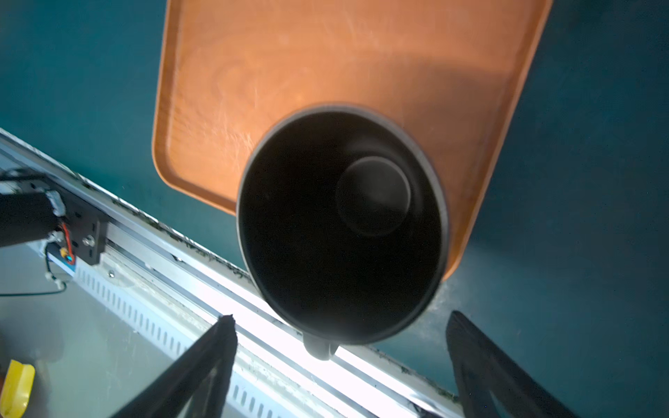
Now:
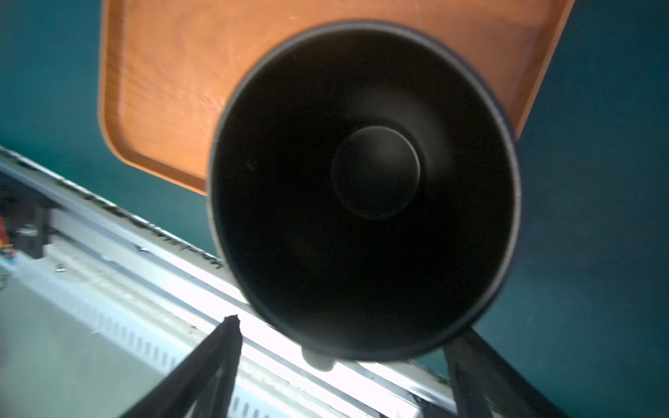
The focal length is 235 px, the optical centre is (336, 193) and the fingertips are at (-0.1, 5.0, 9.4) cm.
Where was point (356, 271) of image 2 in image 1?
[351, 280]
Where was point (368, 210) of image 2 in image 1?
[366, 228]
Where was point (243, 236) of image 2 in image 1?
[262, 248]
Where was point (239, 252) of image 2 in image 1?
[260, 262]
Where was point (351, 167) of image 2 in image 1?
[353, 192]
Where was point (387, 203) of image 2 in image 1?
[385, 224]
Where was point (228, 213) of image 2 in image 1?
[252, 231]
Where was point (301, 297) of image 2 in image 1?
[307, 298]
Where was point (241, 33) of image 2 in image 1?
[265, 83]
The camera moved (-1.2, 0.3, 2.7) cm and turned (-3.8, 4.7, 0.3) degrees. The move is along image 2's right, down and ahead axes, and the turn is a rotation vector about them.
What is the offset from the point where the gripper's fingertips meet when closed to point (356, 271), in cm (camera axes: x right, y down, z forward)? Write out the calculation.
Same point in image 1: (351, 280)
Lens distortion: small
Without the rotation = (351, 280) rotated by (3.8, -4.7, -0.3) degrees = (332, 262)
Parallax in x = 332 - 356 = -24 px
Pixels from centre = 332 - 336 = -4 px
Depth = (focal length * move right - pixels from centre * move ahead) / parallax = (235 * (-1.2) - (-4) * 2.7) / (-24) = (-282 - (-10.8)) / (-24) = -271.2 / (-24) = 11.3 cm
Right of the camera: about 0.9 cm
Down from the camera: about 3.5 cm
From the fingertips = (right, down, depth) - fingertips = (0.9, 3.5, 11.3) - (-0.1, 5.0, 9.4) = (1.0, -1.5, 1.9) cm
Is that point where the fingertips would close? no
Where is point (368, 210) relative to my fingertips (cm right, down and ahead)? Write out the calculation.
Same point in image 1: (366, 228)
Lens distortion: small
Without the rotation = (366, 228) rotated by (3.8, -4.7, -0.3) degrees = (347, 212)
Parallax in x = 347 - 368 = -21 px
Pixels from centre = 347 - 336 = 11 px
Depth = (focal length * move right - pixels from centre * move ahead) / parallax = (235 * (-1.2) - 11 * 2.7) / (-21) = (-282 - 29.7) / (-21) = -311.7 / (-21) = 14.8 cm
Right of the camera = (x - centre x) * depth / focal length = (368 - 336) * 14.8 / 235 = 2.0 cm
Down from the camera = (y - centre y) * depth / focal length = (210 - 193) * 14.8 / 235 = 1.1 cm
From the fingertips = (right, down, depth) - fingertips = (2.0, 1.1, 14.8) - (-0.1, 5.0, 9.4) = (2.1, -3.9, 5.4) cm
Is that point where the fingertips would close? no
